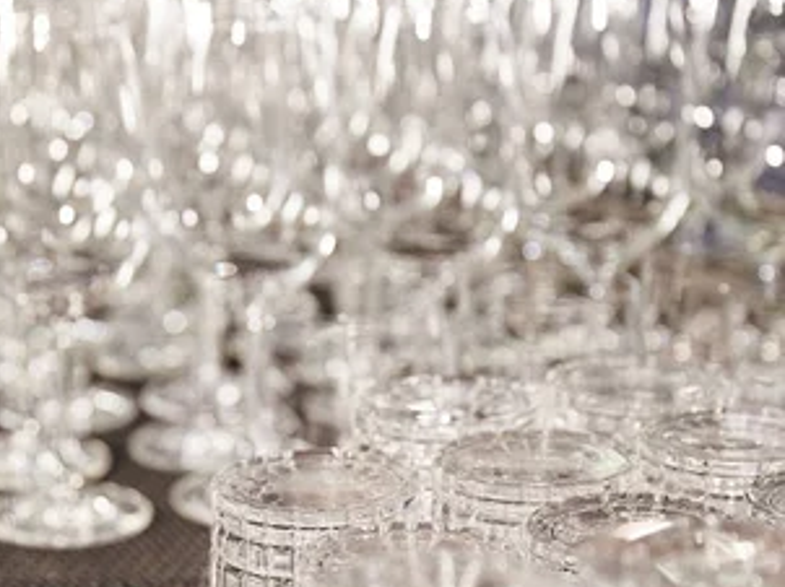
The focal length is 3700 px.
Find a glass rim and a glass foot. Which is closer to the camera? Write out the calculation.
Glass rim: pixel (310, 489), depth: about 120.7 cm
Glass foot: pixel (68, 518), depth: about 146.8 cm
Compare the depths: 120.7 < 146.8
Closer: glass rim
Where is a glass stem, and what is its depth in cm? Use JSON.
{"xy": [261, 372], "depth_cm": 154.6}
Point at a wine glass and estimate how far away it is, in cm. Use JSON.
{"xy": [45, 198], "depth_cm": 146.6}
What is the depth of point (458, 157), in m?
1.525
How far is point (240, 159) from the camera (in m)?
1.472
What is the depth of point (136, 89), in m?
1.468
